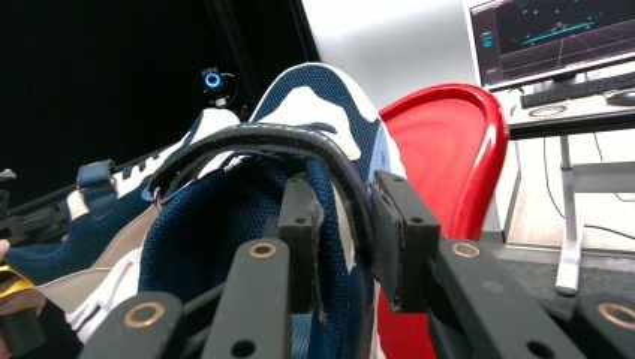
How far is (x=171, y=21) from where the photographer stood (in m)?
1.27

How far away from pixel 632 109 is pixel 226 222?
1.01m

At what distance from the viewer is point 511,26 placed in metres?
1.27

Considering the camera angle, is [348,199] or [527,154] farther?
[527,154]

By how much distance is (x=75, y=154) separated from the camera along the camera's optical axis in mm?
1014

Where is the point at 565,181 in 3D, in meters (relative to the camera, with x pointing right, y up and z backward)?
(1.092, -0.012, -1.418)

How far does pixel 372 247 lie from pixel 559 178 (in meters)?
1.78

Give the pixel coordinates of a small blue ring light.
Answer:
[211,80]

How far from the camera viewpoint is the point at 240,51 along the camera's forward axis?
1448 millimetres

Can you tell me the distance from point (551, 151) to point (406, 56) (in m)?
0.81

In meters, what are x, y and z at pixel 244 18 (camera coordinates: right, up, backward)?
(-0.325, 0.727, -1.468)

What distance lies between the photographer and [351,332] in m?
0.09

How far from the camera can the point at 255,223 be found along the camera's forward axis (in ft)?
0.39

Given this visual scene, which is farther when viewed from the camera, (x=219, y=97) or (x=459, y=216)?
(x=219, y=97)

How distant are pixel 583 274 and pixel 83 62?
2051 mm

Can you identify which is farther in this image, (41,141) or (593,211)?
(593,211)

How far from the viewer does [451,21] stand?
4.440 ft

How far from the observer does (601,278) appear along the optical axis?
1306 millimetres
